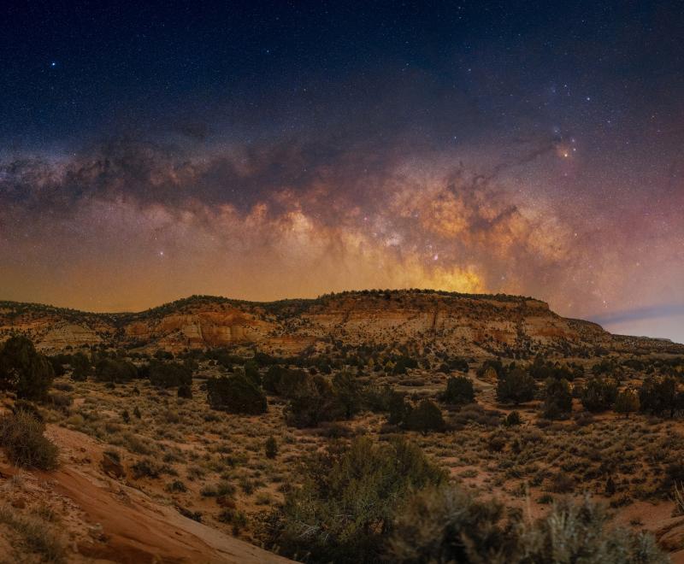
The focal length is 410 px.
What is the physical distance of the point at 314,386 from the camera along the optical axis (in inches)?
1101

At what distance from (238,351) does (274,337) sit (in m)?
9.99

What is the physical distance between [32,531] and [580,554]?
673cm

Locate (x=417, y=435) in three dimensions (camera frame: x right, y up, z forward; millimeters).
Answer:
(4400, -8924, 23750)

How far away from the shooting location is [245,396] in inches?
1080

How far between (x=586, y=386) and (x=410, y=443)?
2613cm

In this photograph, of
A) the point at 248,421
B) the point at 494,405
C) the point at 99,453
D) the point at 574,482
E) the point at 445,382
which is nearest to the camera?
the point at 99,453

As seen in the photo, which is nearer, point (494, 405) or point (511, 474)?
point (511, 474)

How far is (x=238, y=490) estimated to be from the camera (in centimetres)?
1353

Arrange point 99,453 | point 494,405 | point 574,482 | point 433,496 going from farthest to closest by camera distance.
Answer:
point 494,405 > point 574,482 > point 99,453 > point 433,496

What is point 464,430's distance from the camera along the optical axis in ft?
81.8

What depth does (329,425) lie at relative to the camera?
966 inches

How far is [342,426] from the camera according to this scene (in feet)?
80.2

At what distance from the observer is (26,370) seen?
16.6 meters

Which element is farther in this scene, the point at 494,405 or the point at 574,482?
the point at 494,405

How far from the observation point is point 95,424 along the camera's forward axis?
16.0 meters

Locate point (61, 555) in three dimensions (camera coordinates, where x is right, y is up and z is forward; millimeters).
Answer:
(-3752, -3650, 5457)

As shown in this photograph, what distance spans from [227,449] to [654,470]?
1667 cm

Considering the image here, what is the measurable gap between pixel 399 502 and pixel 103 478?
7.14 m

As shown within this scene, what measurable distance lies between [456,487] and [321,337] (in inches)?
2897

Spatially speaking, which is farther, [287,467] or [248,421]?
[248,421]

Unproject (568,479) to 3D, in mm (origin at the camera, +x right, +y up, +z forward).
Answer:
(8335, -7295, 15055)

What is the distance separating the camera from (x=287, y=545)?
29.9 ft
